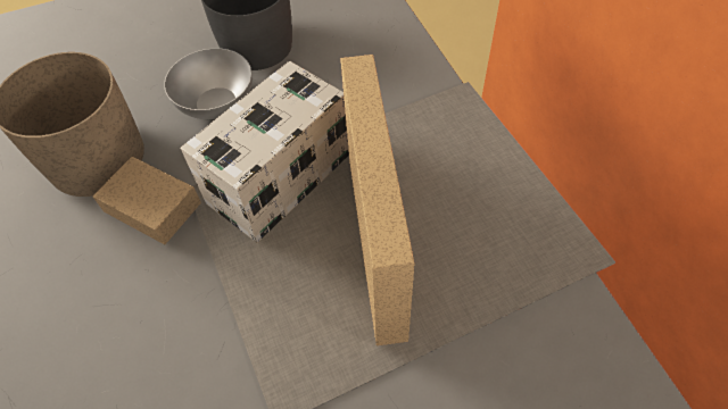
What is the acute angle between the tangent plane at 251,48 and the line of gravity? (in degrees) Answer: 4 degrees
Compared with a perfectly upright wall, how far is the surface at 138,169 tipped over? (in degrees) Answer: 90 degrees
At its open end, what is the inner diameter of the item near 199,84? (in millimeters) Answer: 102 mm
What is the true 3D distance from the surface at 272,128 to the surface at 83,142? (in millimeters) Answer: 195 mm
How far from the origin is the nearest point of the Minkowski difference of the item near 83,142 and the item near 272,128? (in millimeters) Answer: 99 mm
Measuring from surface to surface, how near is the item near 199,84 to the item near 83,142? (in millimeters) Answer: 45 mm
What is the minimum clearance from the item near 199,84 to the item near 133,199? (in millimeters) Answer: 79 mm
